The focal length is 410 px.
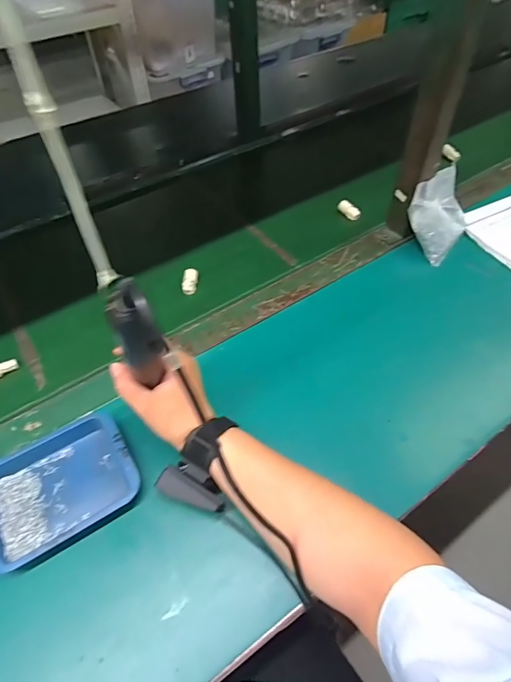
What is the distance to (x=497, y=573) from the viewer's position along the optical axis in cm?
122.7

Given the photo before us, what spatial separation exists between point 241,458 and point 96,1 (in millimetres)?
2177

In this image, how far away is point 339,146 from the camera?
40.97 inches

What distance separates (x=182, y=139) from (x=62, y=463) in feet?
5.533

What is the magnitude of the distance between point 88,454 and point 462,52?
2.112 feet

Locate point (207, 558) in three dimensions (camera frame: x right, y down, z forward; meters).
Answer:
(-0.048, 0.217, 0.407)

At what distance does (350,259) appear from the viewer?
67.7cm

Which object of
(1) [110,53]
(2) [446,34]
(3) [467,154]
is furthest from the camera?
(1) [110,53]

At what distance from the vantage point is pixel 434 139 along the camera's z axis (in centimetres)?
57.1

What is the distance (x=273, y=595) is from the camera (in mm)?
393

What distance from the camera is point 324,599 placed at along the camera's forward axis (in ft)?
1.188

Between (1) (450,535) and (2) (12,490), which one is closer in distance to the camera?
(2) (12,490)

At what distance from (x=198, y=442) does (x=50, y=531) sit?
182mm

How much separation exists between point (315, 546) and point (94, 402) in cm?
32.0

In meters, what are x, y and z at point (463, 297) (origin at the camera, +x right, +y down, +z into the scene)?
(0.322, -0.067, 0.645)

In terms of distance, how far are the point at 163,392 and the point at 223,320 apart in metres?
0.216

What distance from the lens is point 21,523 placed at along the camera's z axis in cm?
41.9

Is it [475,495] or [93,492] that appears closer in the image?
[93,492]

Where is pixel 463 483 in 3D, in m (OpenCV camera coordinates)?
(0.658, 0.450, 1.310)

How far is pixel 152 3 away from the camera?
184.2 centimetres

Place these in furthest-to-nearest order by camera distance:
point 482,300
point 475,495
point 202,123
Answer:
point 202,123 > point 475,495 > point 482,300

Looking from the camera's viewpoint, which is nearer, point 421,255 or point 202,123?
point 421,255

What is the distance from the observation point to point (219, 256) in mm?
701
